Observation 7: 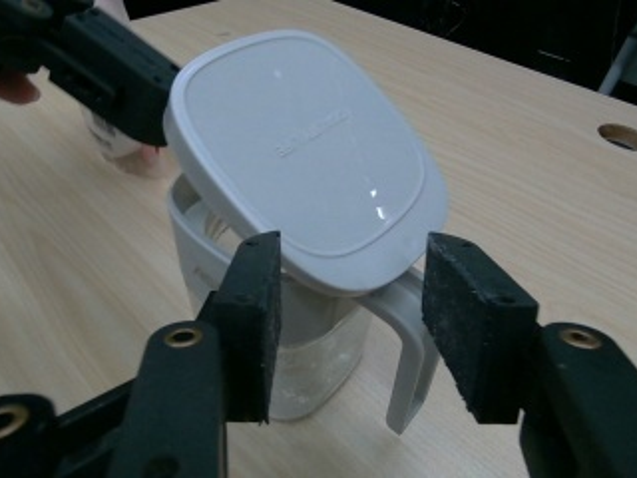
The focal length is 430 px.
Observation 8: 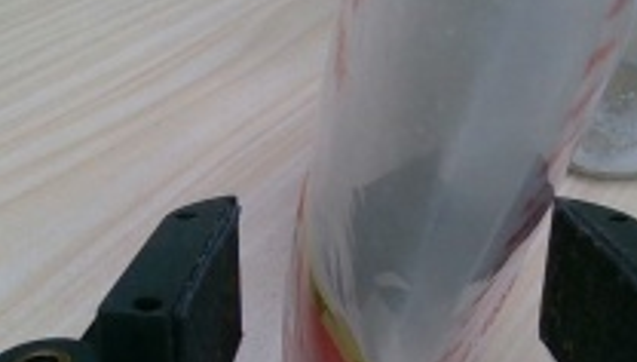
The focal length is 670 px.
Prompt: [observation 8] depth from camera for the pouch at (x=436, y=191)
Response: Looks like 89mm.

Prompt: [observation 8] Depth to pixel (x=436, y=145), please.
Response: Approximately 87mm.

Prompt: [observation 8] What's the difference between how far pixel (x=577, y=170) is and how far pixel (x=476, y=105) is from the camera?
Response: Close to 130mm.

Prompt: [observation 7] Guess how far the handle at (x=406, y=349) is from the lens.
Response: 138mm from the camera.

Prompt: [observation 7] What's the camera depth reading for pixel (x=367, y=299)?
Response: The camera is 140mm from pixel (x=367, y=299).

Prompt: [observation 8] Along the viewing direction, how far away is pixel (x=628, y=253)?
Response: Roughly 85mm from the viewpoint.

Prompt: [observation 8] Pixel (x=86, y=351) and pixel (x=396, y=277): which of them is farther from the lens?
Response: Pixel (x=396, y=277) is the farther one.

